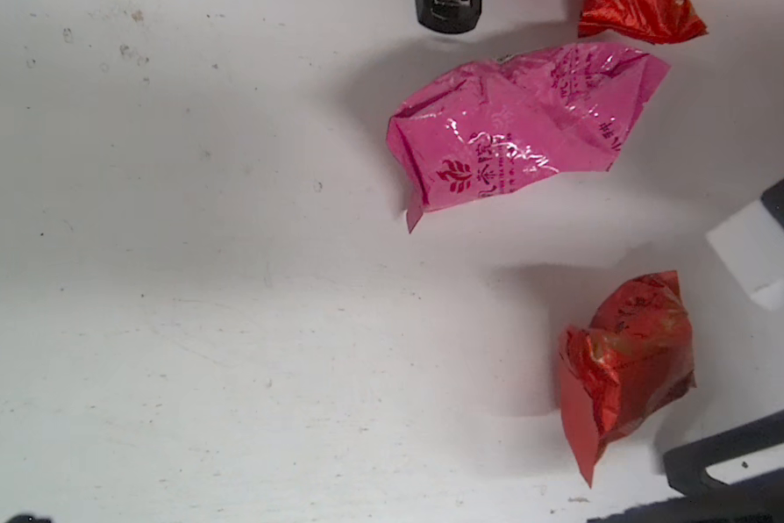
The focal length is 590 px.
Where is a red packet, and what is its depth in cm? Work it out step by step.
Location: (628, 360)
Edge pixels: (585, 329), (659, 407)
Apparent span = sqrt((659 - 585)^2 + (407 - 329)^2) = 108 px
Actual span ≈ 4.0 cm
Distance from the camera = focal length * actual span / apparent span = 590 * 4.0 / 108 = 21.9 cm
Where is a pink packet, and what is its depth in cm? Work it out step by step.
Location: (535, 115)
Edge pixels: (510, 56), (547, 177)
Apparent span = sqrt((547 - 510)^2 + (177 - 56)^2) = 127 px
Actual span ≈ 4.6 cm
Distance from the camera = focal length * actual span / apparent span = 590 * 4.6 / 127 = 21.4 cm
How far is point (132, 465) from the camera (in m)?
0.218
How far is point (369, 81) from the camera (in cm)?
26.0
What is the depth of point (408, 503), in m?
0.240
